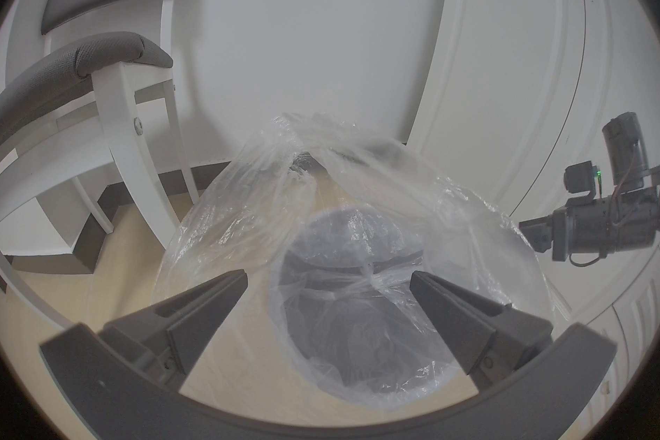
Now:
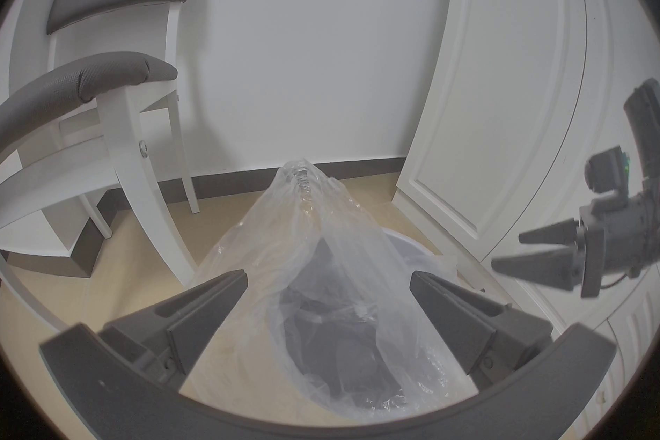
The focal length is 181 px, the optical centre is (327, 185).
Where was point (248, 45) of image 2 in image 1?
[243, 32]
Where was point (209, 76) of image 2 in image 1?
[205, 65]
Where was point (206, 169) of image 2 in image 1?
[205, 159]
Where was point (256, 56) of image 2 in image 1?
[252, 43]
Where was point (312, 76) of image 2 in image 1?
[308, 61]
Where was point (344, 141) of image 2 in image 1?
[343, 127]
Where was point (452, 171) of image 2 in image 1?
[452, 153]
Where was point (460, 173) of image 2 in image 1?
[461, 155]
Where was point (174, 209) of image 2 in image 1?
[174, 200]
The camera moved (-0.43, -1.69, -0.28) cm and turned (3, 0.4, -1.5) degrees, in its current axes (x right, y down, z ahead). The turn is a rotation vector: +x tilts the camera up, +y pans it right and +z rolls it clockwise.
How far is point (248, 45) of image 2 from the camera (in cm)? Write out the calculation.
Same point in image 1: (243, 32)
Lens distortion: too large to triangulate
Estimated depth ≈ 38.7 cm
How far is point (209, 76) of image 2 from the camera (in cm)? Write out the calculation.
Same point in image 1: (205, 65)
Lens distortion: too large to triangulate
Estimated depth ≈ 39.0 cm
